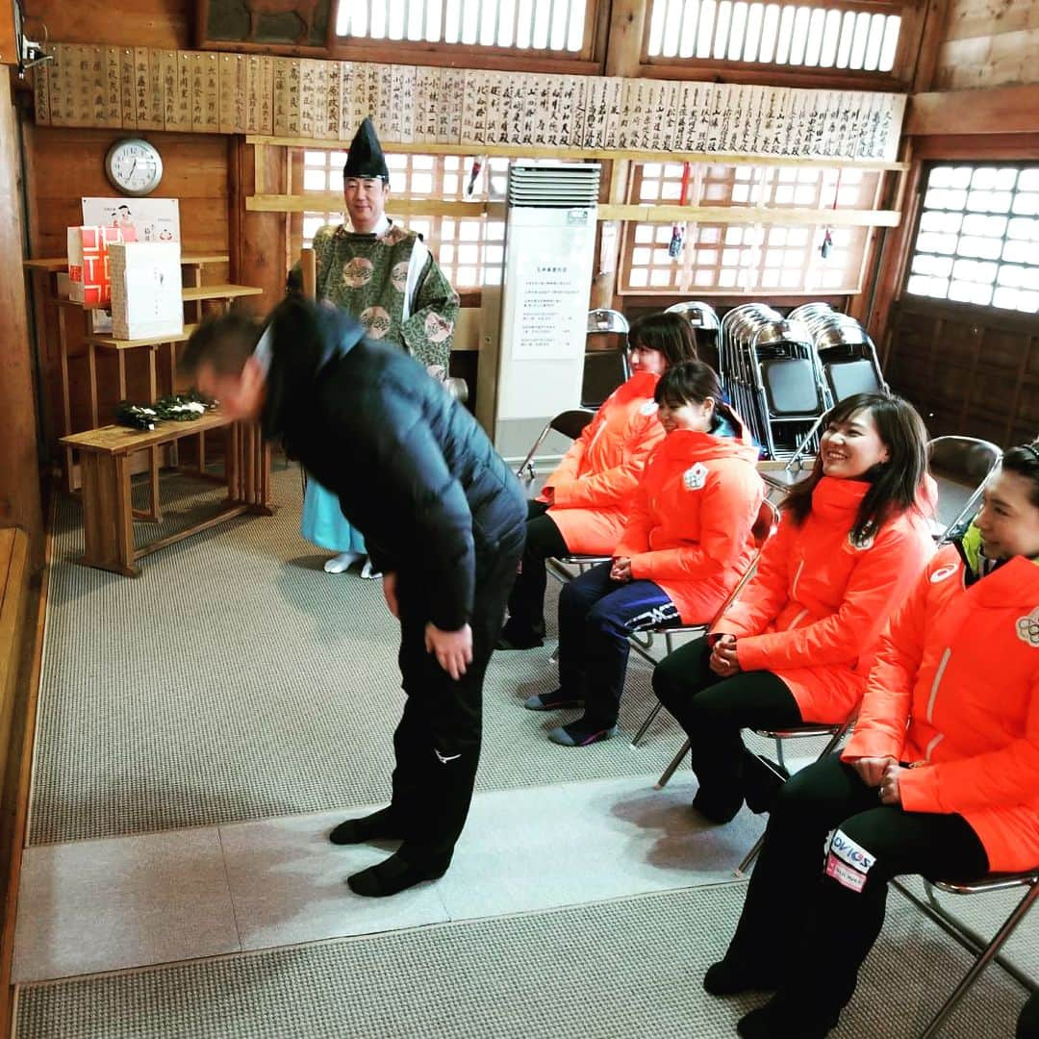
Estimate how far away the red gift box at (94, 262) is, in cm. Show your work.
Edge pixels: (92, 226), (87, 308)
Physical size ≈ 34.8 cm
Size in the image = sqrt((92 - 87)^2 + (308 - 226)^2) = 82 px
Focal length ≈ 1030 px
Distance = focal length * physical size / size in the image = 1030 * 34.8 / 82 = 437.1 cm
